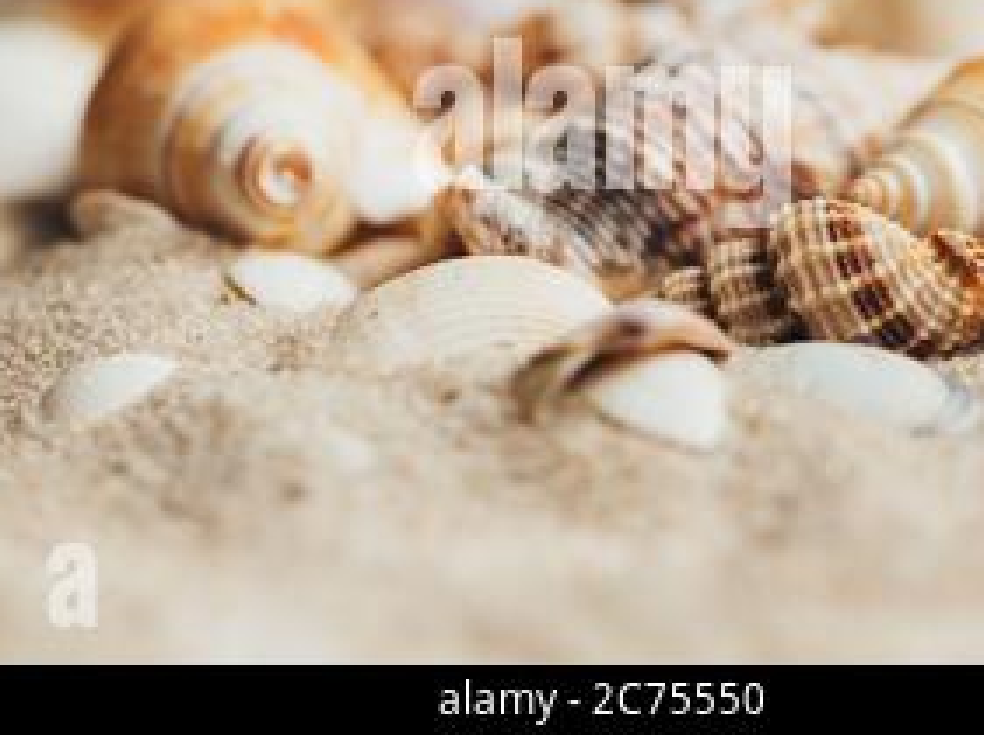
[request] The brown shell at pixel (194, 117) — depth?
[reply] 0.234 m
[request] What's the depth to the striped shell at pixel (845, 281)?
[reply] 0.210 m
